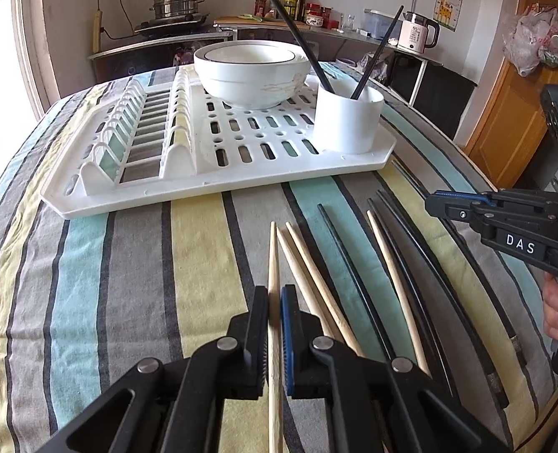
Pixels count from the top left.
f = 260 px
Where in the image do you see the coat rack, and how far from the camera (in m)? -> Coat rack not found.
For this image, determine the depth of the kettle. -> Approximately 0.868 metres.
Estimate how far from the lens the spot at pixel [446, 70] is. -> Approximately 1.240 metres.
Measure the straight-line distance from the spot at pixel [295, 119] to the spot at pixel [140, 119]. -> Approximately 0.206 metres.
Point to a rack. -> [210, 177]
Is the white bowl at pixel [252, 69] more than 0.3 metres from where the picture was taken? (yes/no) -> No.
